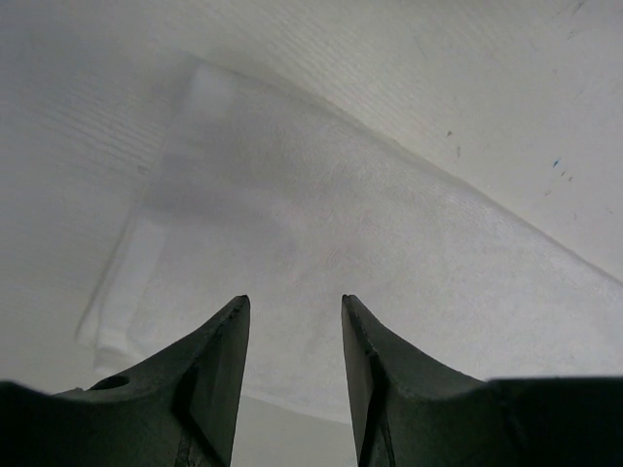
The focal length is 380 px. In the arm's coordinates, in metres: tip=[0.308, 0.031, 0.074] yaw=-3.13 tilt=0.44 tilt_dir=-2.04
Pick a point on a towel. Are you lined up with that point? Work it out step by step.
Towel: pixel (389, 243)
Spot straight below the gripper: (276, 232)
Offset right in the image ~ 0.067 m
Offset up in the image ~ -0.014 m
Image right, in the arm's axes = (cos(yaw), sin(yaw)) = (cos(-3.13), sin(-3.13)) = (-1.000, -0.012)
Image up, in the arm's axes = (-sin(yaw), cos(yaw)) = (0.012, -1.000)
Move = offset right * image right + offset up * image up = 0.067 * (-1.000, -0.012) + (-0.014) * (0.012, -1.000) = (-0.067, 0.013) m
Target = tip + move = (0.308, 0.031) + (-0.067, 0.013) = (0.241, 0.044) m
Distance to move = sqrt((-0.067)**2 + 0.013**2) = 0.068 m
Lined up (within 0.02 m)? 0.068 >= 0.02, so no
